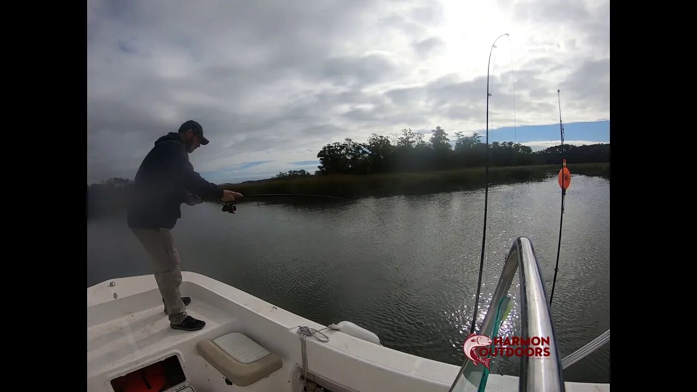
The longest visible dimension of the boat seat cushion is 0.46 m.
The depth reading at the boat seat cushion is 2.02 m.
